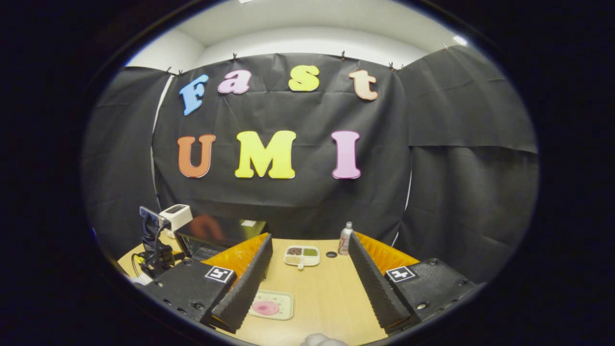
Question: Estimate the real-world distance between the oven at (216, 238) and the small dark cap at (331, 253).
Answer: Just about 19.1 inches.

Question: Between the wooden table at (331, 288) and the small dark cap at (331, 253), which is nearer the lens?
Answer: That would be the wooden table.

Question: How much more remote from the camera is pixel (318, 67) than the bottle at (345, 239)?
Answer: Around 6.6 inches, I think.

